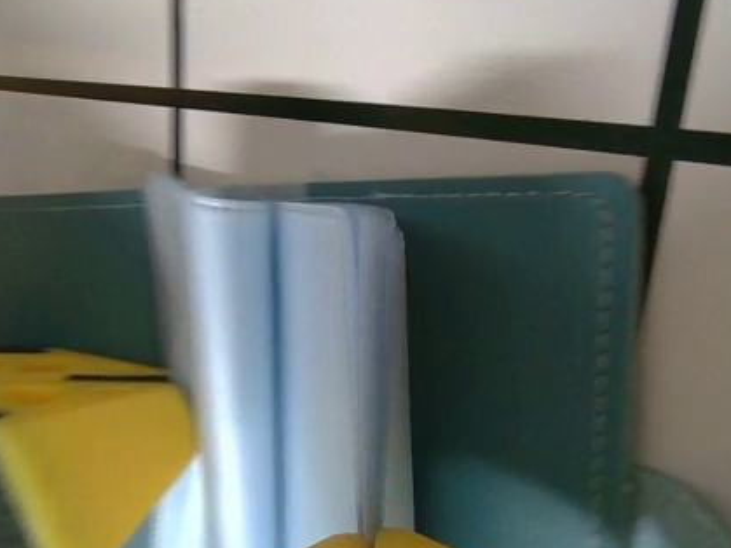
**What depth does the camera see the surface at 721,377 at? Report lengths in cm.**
Approx. 9.0 cm.

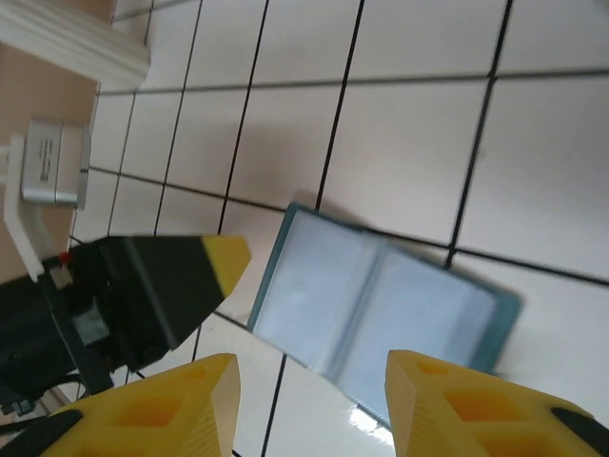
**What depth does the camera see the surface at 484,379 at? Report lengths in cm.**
Approx. 7.2 cm.

